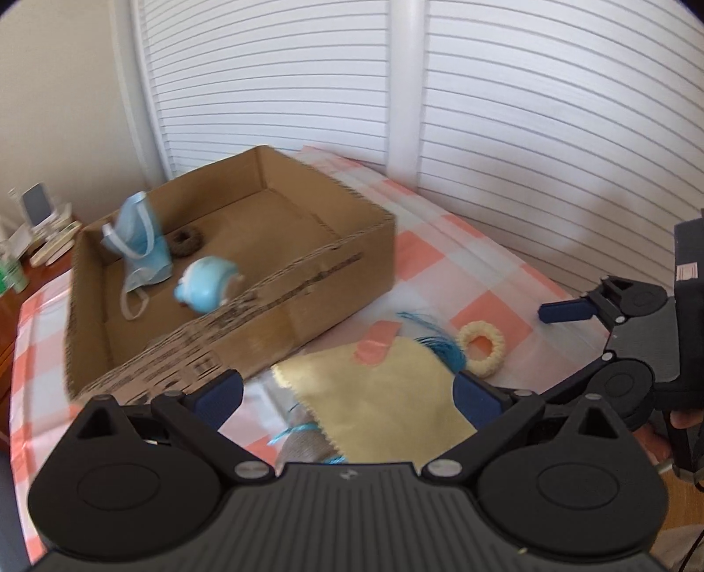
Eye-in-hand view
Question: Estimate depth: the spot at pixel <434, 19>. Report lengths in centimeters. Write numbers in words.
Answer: Twenty-seven centimetres.

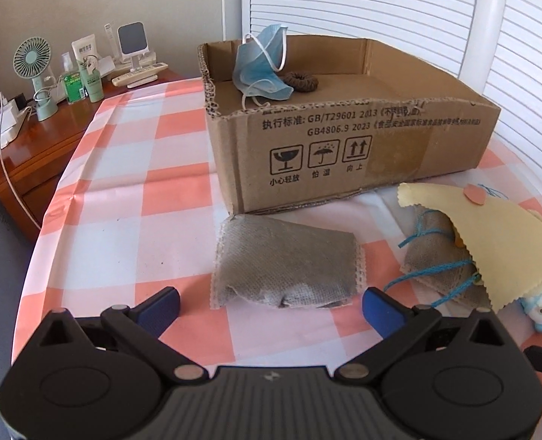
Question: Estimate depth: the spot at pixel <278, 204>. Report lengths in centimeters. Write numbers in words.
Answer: Nineteen centimetres.

